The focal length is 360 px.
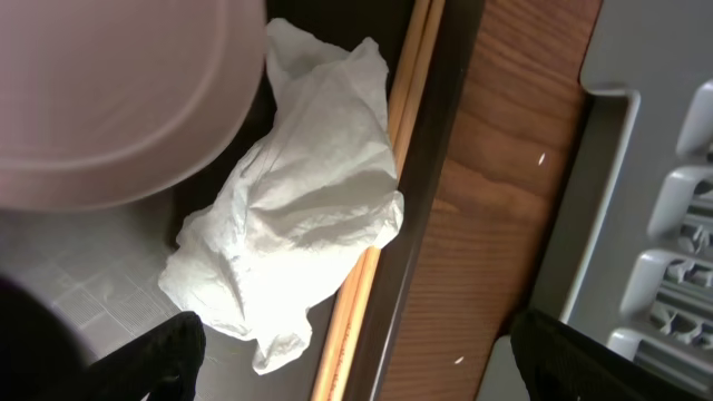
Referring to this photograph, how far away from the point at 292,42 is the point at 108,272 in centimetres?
10.4

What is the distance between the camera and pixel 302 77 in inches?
5.14

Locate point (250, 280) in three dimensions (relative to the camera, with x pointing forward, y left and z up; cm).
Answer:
(12.5, 3.8, -2.7)

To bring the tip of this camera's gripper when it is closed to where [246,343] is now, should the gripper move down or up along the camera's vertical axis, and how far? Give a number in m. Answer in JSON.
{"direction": "down", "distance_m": 0.027}

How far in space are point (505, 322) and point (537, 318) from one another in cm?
15.5

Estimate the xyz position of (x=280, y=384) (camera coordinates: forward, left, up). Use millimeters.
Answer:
(164, 36, -84)

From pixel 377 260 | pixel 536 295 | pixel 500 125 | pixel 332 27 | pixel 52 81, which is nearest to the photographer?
pixel 52 81

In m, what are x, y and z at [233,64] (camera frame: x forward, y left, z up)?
(0.120, 0.042, 0.046)

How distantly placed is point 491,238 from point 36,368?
205 millimetres

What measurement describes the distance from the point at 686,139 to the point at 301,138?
0.569ft

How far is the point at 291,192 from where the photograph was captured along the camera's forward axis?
12.7 cm

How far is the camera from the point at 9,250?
113 millimetres

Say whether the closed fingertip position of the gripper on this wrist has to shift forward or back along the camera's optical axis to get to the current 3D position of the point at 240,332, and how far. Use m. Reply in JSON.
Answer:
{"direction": "forward", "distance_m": 0.036}

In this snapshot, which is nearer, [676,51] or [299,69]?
[299,69]

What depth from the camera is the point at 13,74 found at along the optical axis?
104mm

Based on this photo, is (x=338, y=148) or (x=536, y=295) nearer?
(x=338, y=148)

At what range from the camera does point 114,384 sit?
0.061 m

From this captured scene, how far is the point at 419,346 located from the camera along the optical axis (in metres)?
0.199

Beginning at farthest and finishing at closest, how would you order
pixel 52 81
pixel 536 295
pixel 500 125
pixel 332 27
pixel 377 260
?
pixel 536 295
pixel 500 125
pixel 377 260
pixel 332 27
pixel 52 81

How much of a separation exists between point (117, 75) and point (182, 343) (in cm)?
8.6

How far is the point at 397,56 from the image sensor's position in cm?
15.2

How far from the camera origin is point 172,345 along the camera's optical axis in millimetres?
79

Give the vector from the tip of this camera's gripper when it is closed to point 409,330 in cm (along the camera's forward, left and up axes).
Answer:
(9.7, -2.7, -3.5)

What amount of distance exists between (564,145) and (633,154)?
39 millimetres

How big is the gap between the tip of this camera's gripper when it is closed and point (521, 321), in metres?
0.043

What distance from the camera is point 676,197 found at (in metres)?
0.164

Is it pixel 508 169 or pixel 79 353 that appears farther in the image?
pixel 508 169
